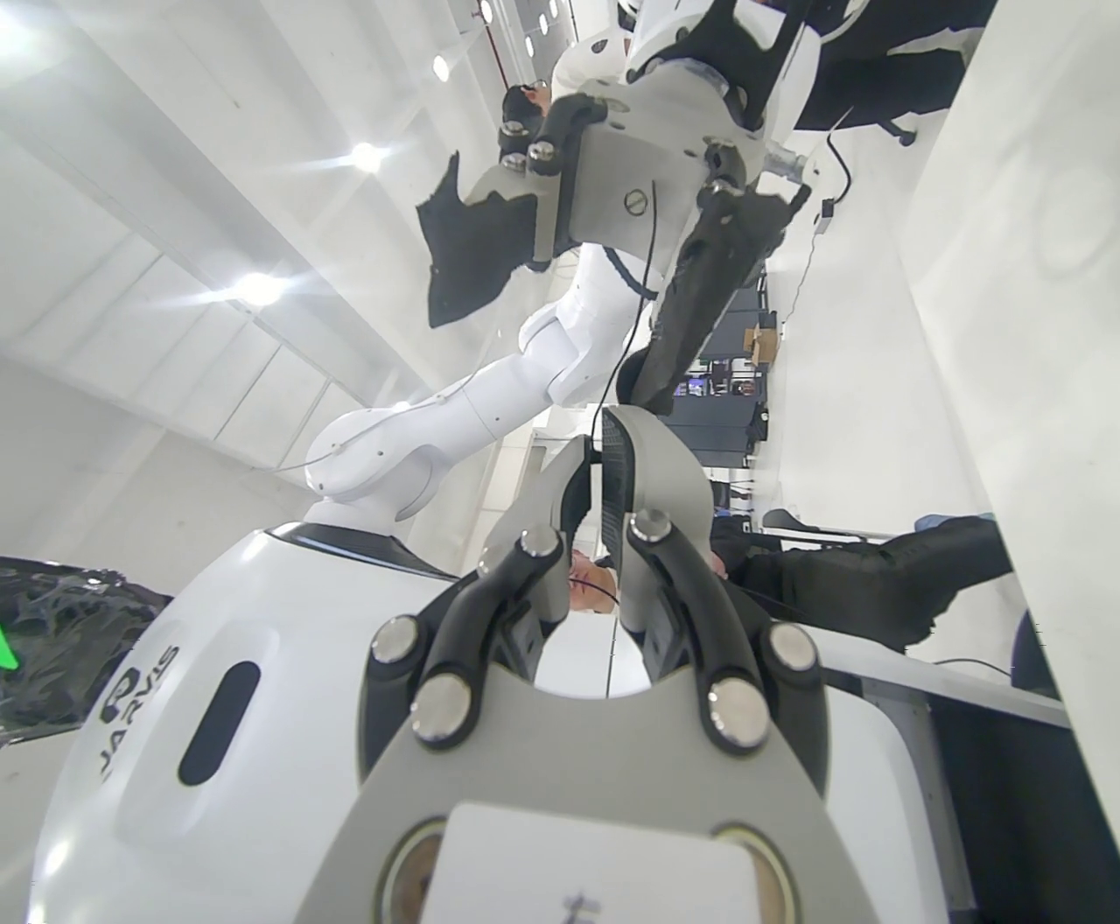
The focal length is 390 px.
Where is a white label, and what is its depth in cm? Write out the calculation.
Location: (507, 864)
Edge pixels: (437, 863), (752, 863)
Span in pixels = 752 - 437 = 315 px
Actual span: about 3.8 cm
Depth = focal length * actual span / span in pixels = 390 * 3.8 / 315 = 4.7 cm
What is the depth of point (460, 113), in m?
4.606
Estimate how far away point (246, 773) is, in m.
0.271
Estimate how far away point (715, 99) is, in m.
0.155
